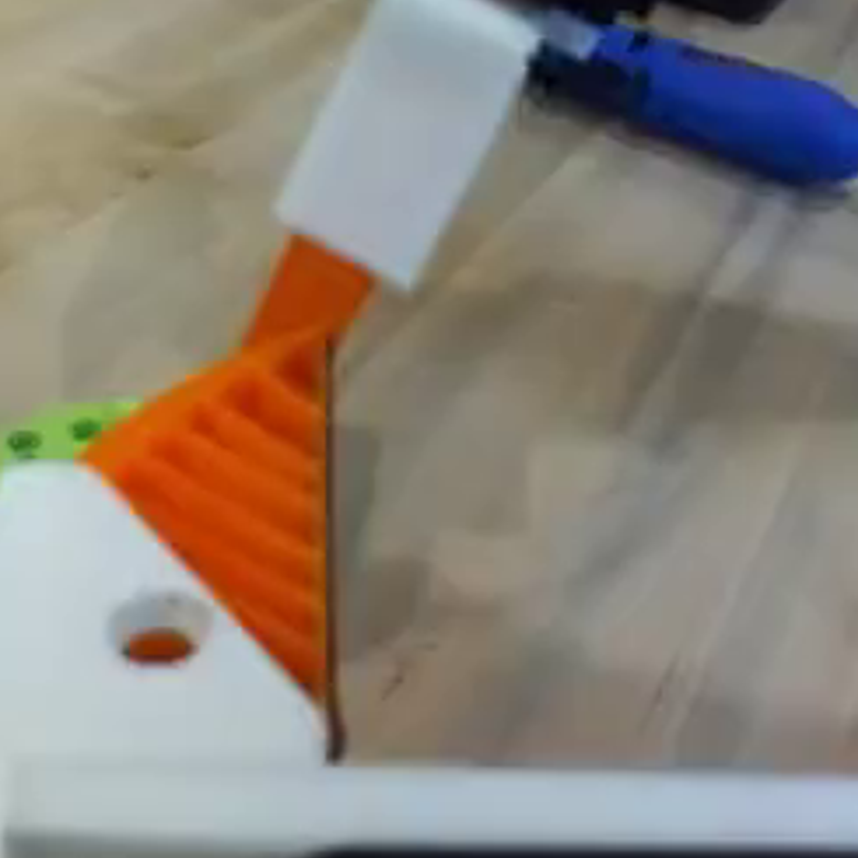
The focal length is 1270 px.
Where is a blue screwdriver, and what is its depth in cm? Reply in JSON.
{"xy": [765, 117], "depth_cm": 58.9}
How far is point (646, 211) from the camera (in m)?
0.57
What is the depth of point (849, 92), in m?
0.70
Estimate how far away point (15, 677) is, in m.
0.10
